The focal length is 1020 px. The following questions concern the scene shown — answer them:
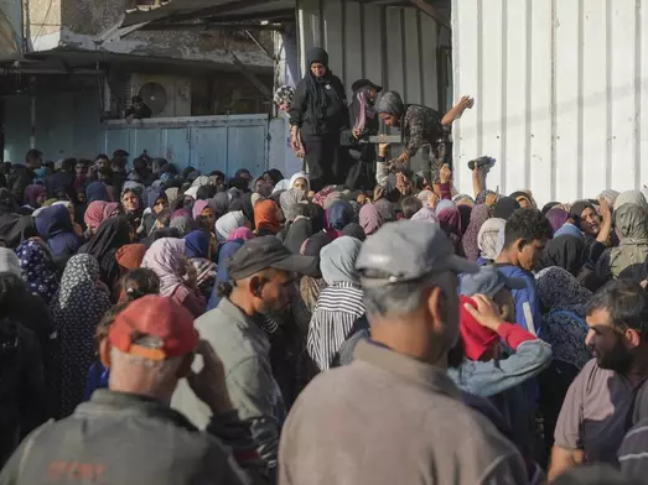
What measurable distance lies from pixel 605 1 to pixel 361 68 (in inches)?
202

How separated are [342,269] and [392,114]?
6.30 metres

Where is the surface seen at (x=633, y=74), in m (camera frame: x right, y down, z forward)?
(2.62, -1.42, 8.62)

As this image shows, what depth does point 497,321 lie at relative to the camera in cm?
354

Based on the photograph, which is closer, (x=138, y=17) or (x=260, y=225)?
(x=260, y=225)

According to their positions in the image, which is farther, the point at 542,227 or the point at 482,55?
the point at 482,55

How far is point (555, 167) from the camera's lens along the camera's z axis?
30.2 ft

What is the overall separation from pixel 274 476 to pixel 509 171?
22.4ft

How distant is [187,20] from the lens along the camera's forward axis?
14.2 meters

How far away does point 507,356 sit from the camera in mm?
3908

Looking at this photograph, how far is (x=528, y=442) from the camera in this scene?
381 cm

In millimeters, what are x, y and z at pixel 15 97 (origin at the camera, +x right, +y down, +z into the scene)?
(-7089, -3345, 23532)

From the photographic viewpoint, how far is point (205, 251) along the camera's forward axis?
7.01 meters

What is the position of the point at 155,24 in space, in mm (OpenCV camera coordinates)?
(-2338, -3034, 14196)

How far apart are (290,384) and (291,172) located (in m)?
9.63

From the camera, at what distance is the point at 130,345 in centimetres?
237

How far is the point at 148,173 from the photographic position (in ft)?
50.9

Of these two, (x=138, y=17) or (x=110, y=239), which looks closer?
(x=110, y=239)

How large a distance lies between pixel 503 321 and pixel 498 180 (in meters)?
6.10

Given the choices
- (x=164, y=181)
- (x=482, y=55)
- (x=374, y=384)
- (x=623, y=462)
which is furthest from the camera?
(x=164, y=181)

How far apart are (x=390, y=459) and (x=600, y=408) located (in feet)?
5.61

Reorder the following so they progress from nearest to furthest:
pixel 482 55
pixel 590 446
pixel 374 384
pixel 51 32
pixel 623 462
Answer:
1. pixel 374 384
2. pixel 623 462
3. pixel 590 446
4. pixel 482 55
5. pixel 51 32

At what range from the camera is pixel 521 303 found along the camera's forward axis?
4475 mm
